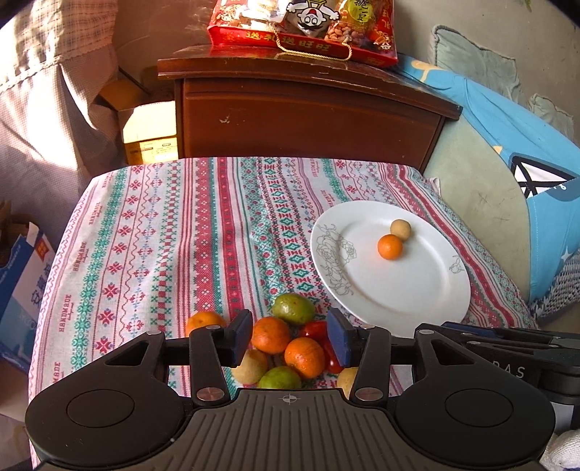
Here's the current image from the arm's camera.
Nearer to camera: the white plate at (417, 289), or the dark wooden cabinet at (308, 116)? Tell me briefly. The white plate is closer to the camera.
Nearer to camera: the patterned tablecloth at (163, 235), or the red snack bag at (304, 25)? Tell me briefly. The patterned tablecloth is closer to the camera.
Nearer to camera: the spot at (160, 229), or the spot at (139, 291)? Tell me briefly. The spot at (139, 291) is closer to the camera.
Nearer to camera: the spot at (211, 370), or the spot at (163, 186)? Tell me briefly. The spot at (211, 370) is closer to the camera.
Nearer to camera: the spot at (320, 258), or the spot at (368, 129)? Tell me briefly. The spot at (320, 258) is closer to the camera.
